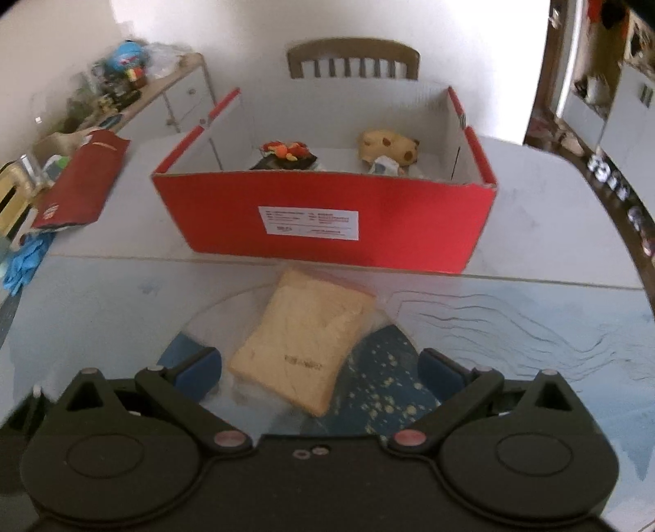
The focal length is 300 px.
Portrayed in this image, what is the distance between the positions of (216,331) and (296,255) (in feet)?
0.331

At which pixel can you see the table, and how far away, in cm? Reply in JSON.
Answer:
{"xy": [532, 197], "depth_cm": 31.9}

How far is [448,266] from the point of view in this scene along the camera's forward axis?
0.255 m

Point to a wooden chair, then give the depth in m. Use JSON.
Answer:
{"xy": [353, 59], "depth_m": 0.853}

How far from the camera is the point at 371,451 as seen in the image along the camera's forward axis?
5.3cm

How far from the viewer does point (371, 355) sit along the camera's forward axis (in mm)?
232

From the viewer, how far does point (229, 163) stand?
355 mm

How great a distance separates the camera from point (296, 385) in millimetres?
198

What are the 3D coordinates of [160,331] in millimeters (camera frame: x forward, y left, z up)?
(261, 155, -49)

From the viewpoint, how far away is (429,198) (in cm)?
19.3

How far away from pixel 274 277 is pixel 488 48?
1.100 metres

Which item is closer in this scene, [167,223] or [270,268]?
[270,268]

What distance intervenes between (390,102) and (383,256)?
0.209m

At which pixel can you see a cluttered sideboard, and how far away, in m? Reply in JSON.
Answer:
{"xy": [164, 90], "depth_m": 0.721}

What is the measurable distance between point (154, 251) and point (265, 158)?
17.0 centimetres

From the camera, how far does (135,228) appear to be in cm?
35.5

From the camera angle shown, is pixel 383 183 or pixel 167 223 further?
pixel 167 223

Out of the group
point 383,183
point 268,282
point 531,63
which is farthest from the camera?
point 531,63

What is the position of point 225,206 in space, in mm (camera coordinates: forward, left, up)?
(240, 80, 61)

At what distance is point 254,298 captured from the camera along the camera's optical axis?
273 millimetres
